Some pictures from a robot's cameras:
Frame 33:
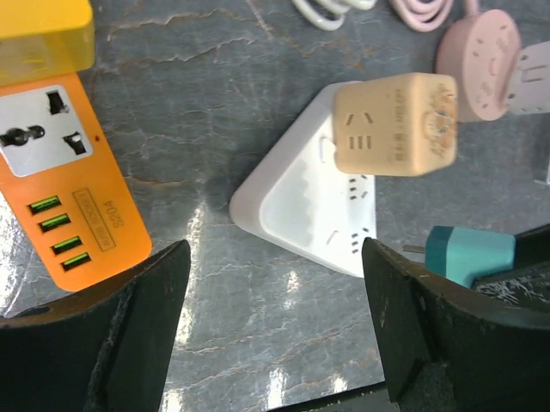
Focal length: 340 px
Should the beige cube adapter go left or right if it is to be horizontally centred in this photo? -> left
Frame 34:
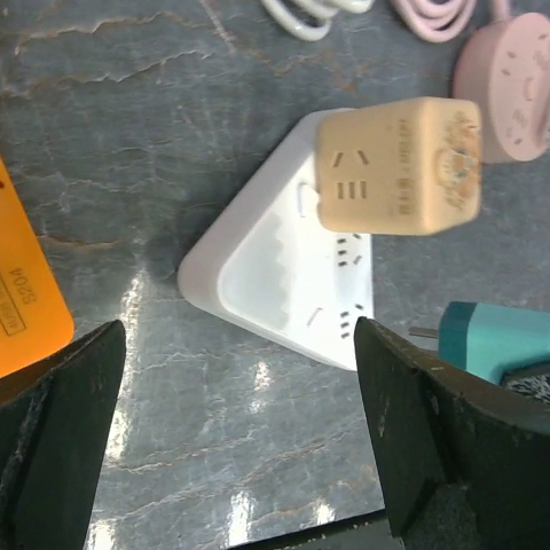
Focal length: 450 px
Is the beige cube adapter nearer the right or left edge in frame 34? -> right
